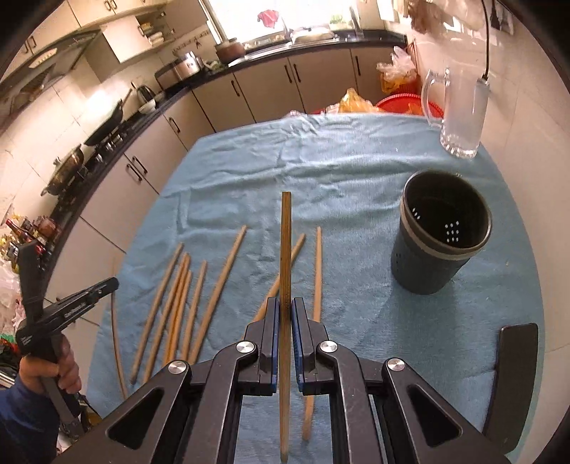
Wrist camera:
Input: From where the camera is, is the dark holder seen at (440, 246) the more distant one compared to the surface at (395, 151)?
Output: no
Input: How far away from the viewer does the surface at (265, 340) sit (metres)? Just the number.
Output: 0.084
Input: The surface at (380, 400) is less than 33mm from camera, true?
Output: no
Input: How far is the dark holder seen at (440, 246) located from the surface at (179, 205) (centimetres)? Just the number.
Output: 41.4
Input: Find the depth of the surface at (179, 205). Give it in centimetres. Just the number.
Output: 38.8
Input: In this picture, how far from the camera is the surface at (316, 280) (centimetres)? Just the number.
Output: 23.4
